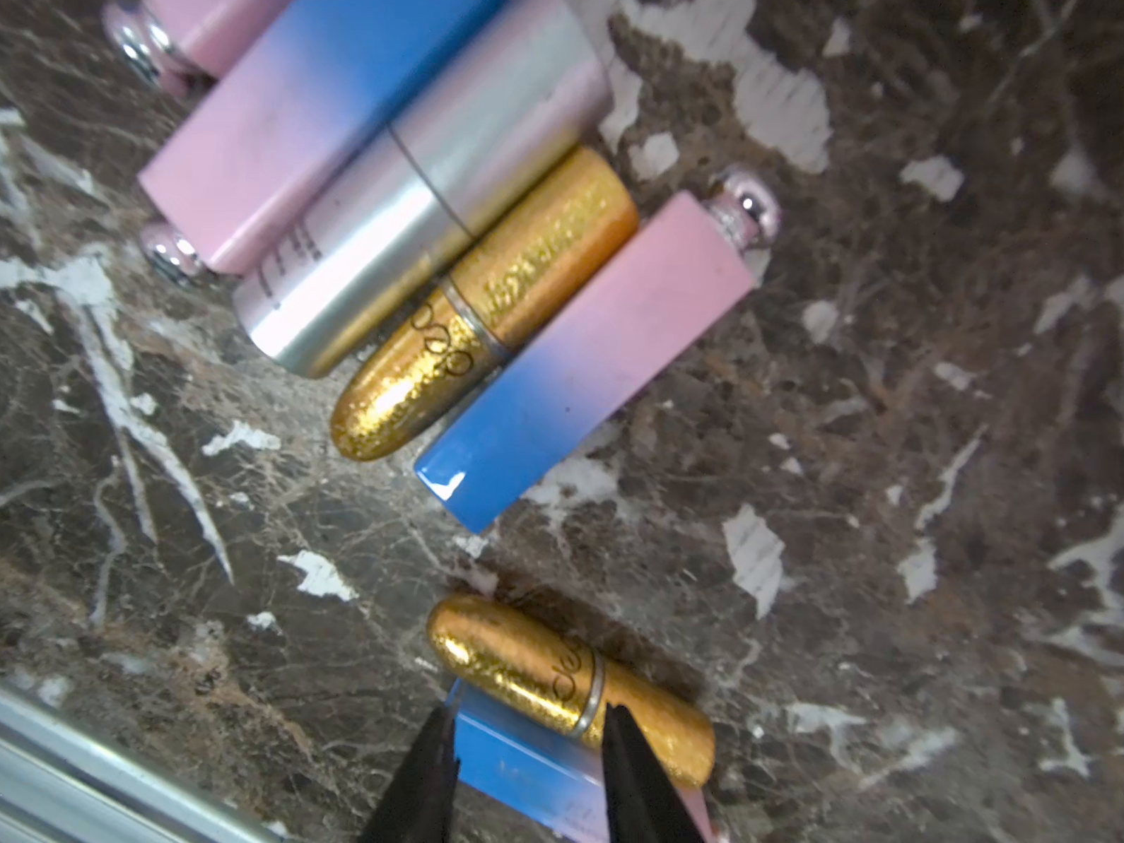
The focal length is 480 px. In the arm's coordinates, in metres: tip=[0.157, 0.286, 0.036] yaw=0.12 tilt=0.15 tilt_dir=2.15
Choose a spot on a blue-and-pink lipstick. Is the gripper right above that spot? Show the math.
Blue-and-pink lipstick: at (514, 773)
Going straight down, the gripper lands at: (533, 629)
Gap right in the picture ≈ -0.004 m
Gap up in the picture ≈ -0.032 m
Picture right, in the arm's axes = (cos(yaw), sin(yaw)) = (cos(0.12), sin(0.12)) = (0.993, 0.120)
Picture up, in the arm's axes = (-sin(yaw), cos(yaw)) = (-0.120, 0.993)
Move = gap right × picture right + gap up × picture up = -0.004 × (0.993, 0.120) + (-0.032) × (-0.120, 0.993) = (0.000, -0.032) m
New position = tip + move = (0.157, 0.286) + (0.000, -0.032) = (0.157, 0.254) m
Distance to move = √(0.000² + (-0.032)²) = 0.032 m
Lined up (within 0.02 m)? 0.032 ≥ 0.02, so no
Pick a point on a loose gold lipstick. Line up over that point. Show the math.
Loose gold lipstick: at (535, 670)
Going straight down, the gripper lands at: (533, 629)
Gap right in the picture ≈ 0.001 m
Gap up in the picture ≈ -0.007 m
Picture right, in the arm's axes = (cos(yaw), sin(yaw)) = (cos(0.12), sin(0.12)) = (0.993, 0.120)
Picture up, in the arm's axes = (-sin(yaw), cos(yaw)) = (-0.120, 0.993)
Move = gap right × picture right + gap up × picture up = 0.001 × (0.993, 0.120) + (-0.007) × (-0.120, 0.993) = (0.002, -0.007) m
New position = tip + move = (0.157, 0.286) + (0.002, -0.007) = (0.159, 0.279) m
Distance to move = √(0.002² + (-0.007)²) = 0.007 m
Lined up before the move (within 0.02 m)? 0.007 < 0.02, so yes
